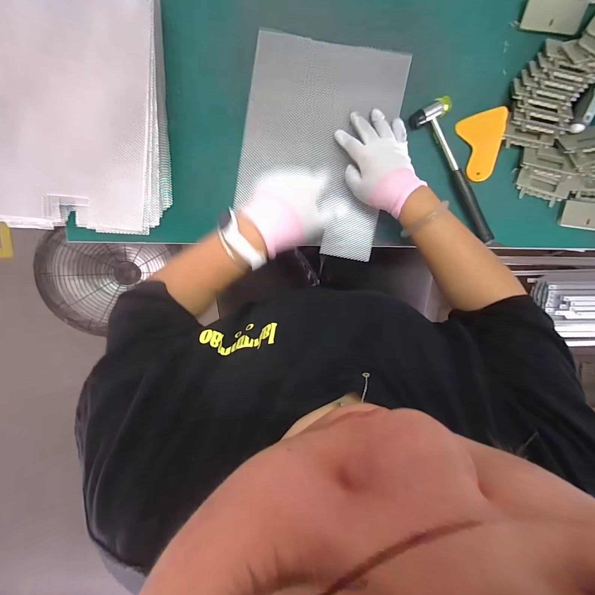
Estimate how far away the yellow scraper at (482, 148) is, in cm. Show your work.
Edge pixels: (482, 111), (482, 182)
Physical size ≈ 11.6 cm
Apparent size = 182 - 111 = 71 px
Focal length ≈ 280 px
Distance = focal length × physical size / apparent size = 280 × 11.6 / 71 = 45.7 cm
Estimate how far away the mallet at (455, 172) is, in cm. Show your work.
Edge pixels: (440, 97), (487, 245)
Physical size ≈ 25.7 cm
Apparent size = √((487 - 440)² + (245 - 97)²) = 155 px
Distance = focal length × physical size / apparent size = 280 × 25.7 / 155 = 46.4 cm
